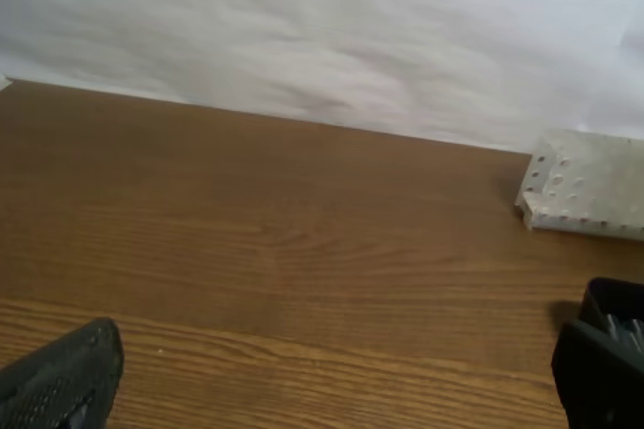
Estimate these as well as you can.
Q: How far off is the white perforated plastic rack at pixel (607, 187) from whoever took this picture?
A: ~439 millimeters
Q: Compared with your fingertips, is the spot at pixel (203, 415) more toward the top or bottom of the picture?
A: bottom
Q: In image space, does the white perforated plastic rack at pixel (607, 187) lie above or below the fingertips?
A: above
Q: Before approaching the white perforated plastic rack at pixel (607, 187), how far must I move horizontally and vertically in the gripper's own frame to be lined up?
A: 262 millimeters to the right and 123 millimeters down
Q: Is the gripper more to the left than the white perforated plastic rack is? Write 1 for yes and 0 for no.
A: 1
